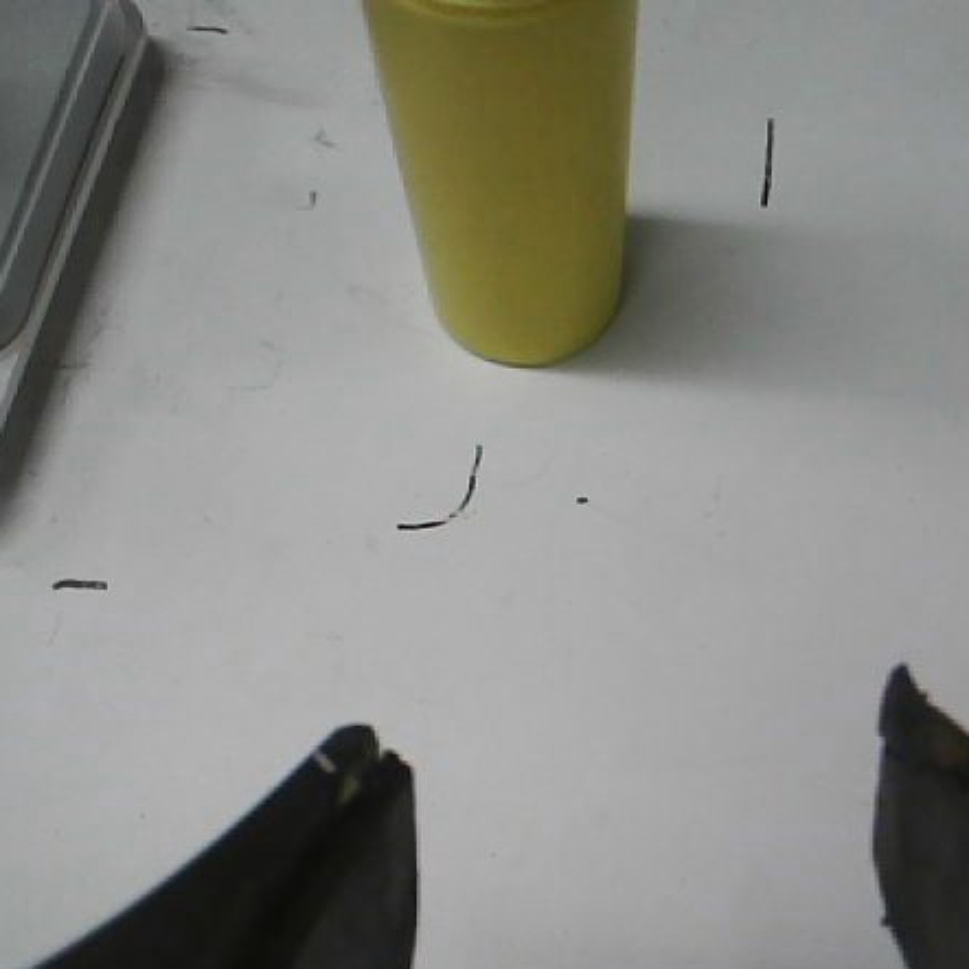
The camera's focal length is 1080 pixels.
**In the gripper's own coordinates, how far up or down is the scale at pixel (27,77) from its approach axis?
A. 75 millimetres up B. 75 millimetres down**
A

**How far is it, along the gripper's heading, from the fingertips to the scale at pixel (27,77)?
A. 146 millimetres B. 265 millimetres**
B

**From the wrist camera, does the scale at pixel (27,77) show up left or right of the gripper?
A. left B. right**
A

